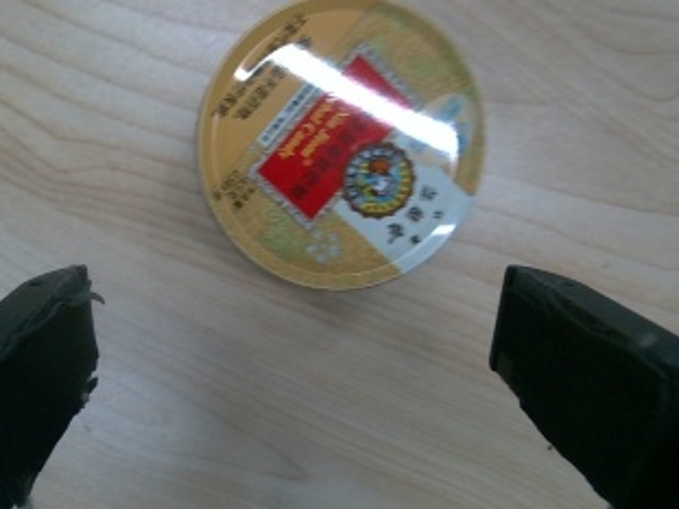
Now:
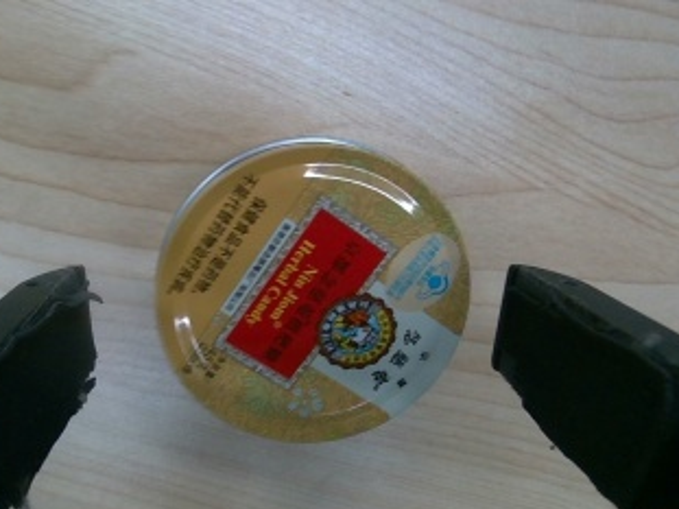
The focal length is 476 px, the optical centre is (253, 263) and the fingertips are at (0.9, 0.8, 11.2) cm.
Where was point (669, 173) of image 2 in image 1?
[663, 105]
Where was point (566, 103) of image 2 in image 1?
[575, 27]
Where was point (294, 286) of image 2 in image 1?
[326, 126]
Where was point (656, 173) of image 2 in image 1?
[651, 104]
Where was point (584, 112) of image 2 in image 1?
[591, 37]
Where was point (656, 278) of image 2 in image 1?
[649, 206]
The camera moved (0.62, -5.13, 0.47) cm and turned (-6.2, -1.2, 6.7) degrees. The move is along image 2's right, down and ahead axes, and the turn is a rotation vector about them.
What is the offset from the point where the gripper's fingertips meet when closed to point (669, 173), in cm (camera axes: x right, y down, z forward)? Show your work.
Same point in image 1: (663, 105)
Lens distortion: small
With the camera's turn undone = (663, 105) rotated by (6.2, 1.2, -6.7) degrees = (676, -10)
Disparity in y = -10 - 173 = -183 px
Pixels from centre = -10 - 263 = -273 px
Depth = (focal length · move down - pixels from centre · move ahead) / disparity = (476 · (-5.13) - (-273) · 0.47) / (-183) = (-2441.88 - (-128.31)) / (-183) = -2313.57 / (-183) = 12.6 cm
Right of the camera = (x - centre x) · depth / focal length = (669 - 253) · 12.6 / 476 = 11.0 cm
Down from the camera = (y - centre y) · depth / focal length = (173 - 263) · 12.6 / 476 = -2.4 cm
Offset = (right, down, depth) - fingertips = (11.0, -2.4, 12.6) - (0.9, 0.8, 11.2) = (10.1, -3.2, 1.4) cm
Between the fingers? no
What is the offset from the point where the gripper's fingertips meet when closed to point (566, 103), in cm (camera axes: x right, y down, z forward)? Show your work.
Same point in image 1: (575, 27)
Lens distortion: small
With the camera's turn undone = (575, 27) rotated by (6.2, 1.2, -6.7) degrees = (577, -86)
Disparity in y = -86 - 103 = -189 px
Pixels from centre = -86 - 263 = -349 px
Depth = (focal length · move down - pixels from centre · move ahead) / disparity = (476 · (-5.13) - (-349) · 0.47) / (-189) = (-2441.88 - (-164.03)) / (-189) = -2277.85 / (-189) = 12.1 cm
Right of the camera = (x - centre x) · depth / focal length = (566 - 253) · 12.1 / 476 = 8.0 cm
Down from the camera = (y - centre y) · depth / focal length = (103 - 263) · 12.1 / 476 = -4.1 cm
Offset = (right, down, depth) - fingertips = (8.0, -4.1, 12.1) - (0.9, 0.8, 11.2) = (7.1, -4.9, 0.9) cm
Between the fingers? no
